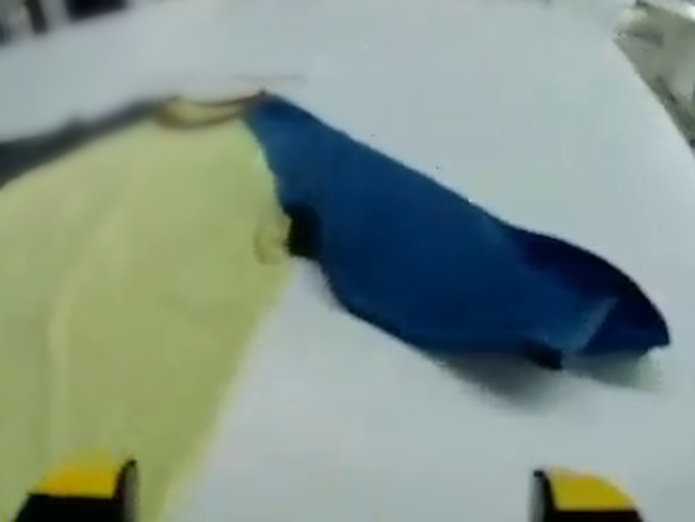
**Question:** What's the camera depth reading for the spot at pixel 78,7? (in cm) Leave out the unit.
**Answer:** 196.1

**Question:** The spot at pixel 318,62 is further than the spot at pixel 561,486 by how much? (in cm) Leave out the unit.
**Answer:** 42.5

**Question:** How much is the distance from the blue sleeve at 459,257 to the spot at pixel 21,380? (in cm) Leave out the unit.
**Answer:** 29.2

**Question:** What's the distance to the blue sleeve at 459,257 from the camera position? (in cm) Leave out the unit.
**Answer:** 26.4

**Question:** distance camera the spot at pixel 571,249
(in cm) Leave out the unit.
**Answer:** 24.3

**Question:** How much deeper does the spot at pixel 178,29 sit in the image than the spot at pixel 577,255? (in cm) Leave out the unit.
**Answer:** 48.5

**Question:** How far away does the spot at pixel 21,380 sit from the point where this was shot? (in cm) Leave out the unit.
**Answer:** 20.5

